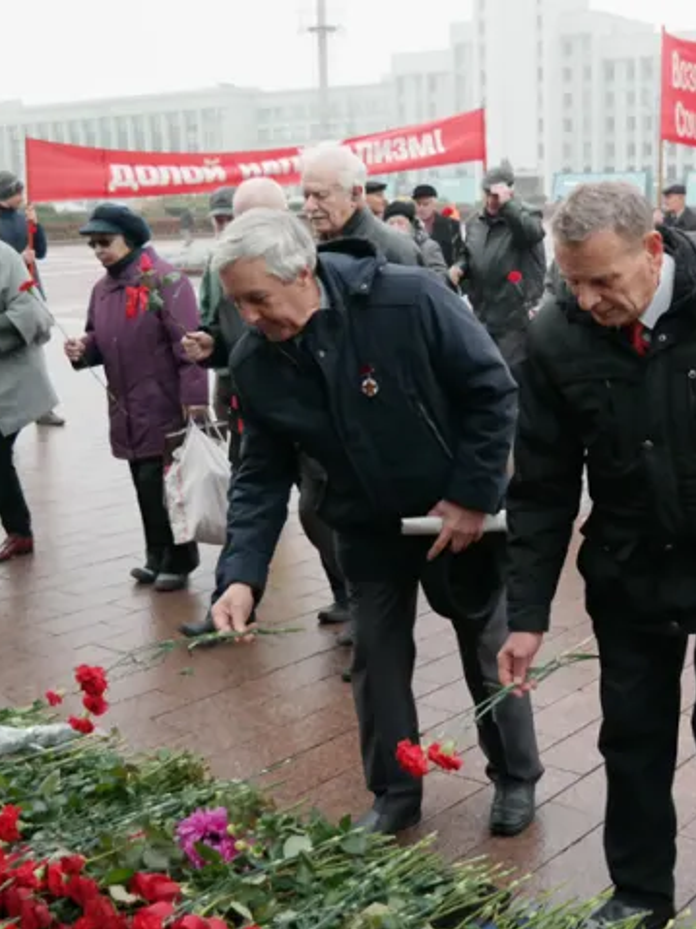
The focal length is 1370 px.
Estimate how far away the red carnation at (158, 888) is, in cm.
280.1
